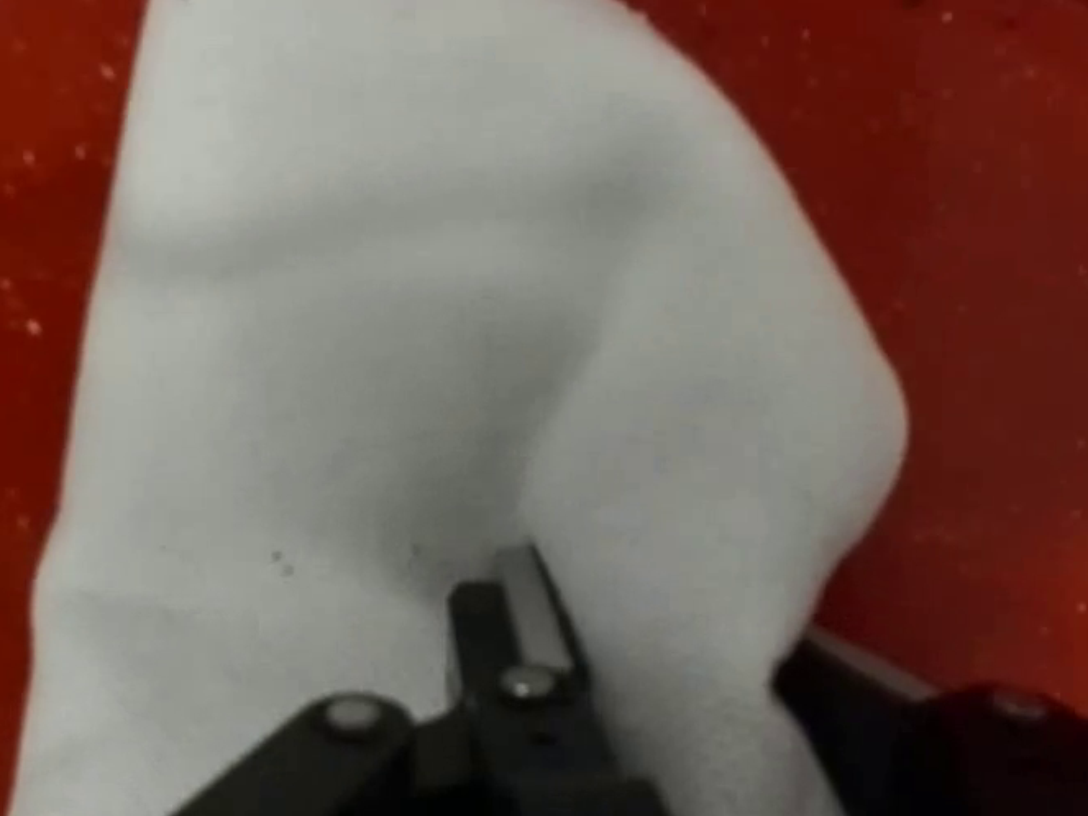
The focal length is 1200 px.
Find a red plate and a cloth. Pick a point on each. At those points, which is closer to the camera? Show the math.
Red plate: pixel (1087, 99), depth ~ 18.1 cm
Cloth: pixel (481, 329), depth ~ 15.7 cm
Compare the depths: 15.7 < 18.1
Closer: cloth
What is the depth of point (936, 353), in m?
0.187
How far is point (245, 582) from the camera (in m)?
0.164
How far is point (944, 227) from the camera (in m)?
0.185
